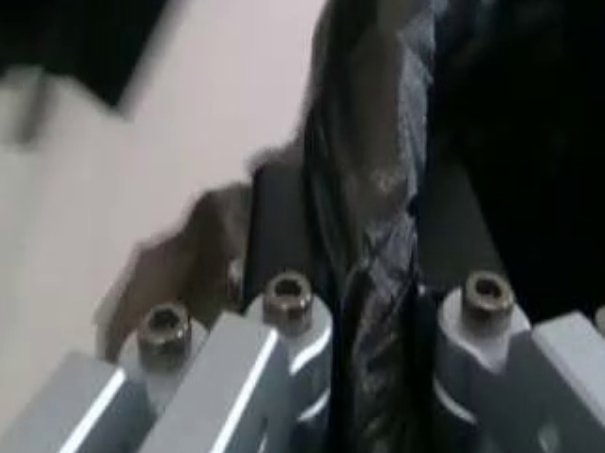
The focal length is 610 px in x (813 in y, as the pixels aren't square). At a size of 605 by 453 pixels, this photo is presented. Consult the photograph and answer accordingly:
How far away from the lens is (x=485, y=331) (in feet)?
0.29

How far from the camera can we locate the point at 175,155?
0.64 m

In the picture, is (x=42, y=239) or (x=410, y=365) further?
(x=42, y=239)

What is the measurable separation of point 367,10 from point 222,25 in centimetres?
51.6

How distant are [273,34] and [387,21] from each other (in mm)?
592

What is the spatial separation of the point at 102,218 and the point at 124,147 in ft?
0.21

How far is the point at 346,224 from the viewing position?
0.332 ft

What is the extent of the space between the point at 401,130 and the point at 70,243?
0.53 m

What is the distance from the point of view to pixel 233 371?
0.08 meters

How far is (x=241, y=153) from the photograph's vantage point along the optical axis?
74.4 cm

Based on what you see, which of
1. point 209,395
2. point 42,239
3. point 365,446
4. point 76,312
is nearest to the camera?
point 209,395

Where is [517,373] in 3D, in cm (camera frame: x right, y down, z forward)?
(2.8, 1.4, 8.2)

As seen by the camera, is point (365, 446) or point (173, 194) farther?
point (173, 194)

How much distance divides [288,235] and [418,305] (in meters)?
0.02

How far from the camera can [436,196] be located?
0.11 meters

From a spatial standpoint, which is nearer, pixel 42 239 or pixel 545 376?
pixel 545 376

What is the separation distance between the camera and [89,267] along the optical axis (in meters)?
0.62

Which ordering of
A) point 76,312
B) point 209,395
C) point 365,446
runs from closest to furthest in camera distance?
point 209,395, point 365,446, point 76,312

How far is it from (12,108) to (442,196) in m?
0.42

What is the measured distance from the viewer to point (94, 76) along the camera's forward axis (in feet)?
1.50

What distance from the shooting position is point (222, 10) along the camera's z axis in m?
0.59

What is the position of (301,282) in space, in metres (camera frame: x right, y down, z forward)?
(0.000, 0.006, 0.094)

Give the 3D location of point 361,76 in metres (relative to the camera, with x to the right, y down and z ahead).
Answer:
(0.011, -0.020, 0.108)
